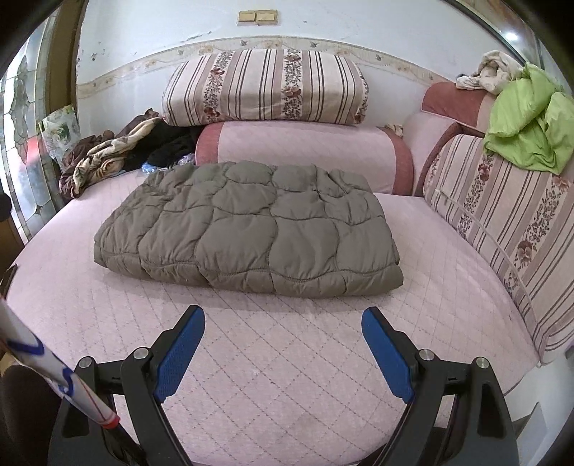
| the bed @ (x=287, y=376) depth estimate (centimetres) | 22.6 |
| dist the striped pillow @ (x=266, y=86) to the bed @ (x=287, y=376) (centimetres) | 80.5 |
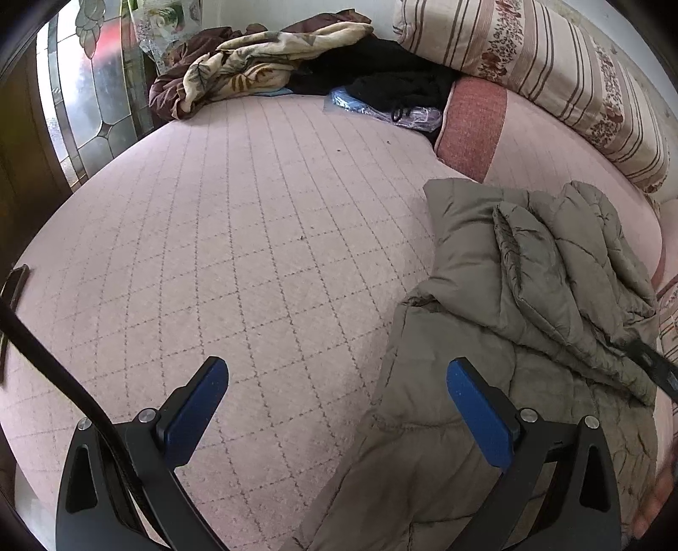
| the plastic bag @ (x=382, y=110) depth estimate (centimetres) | 43.9 |
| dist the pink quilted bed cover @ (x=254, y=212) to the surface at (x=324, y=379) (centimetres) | 18.2 |
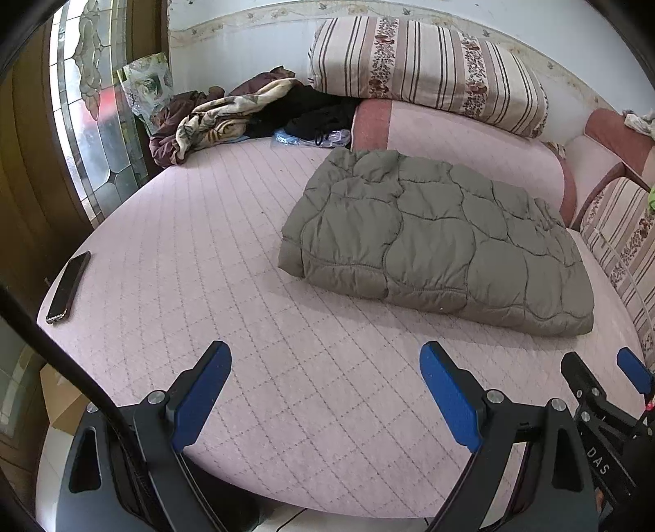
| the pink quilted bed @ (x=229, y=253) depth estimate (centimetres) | 36.8 |
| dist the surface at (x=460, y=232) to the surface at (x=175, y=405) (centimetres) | 31.7 |
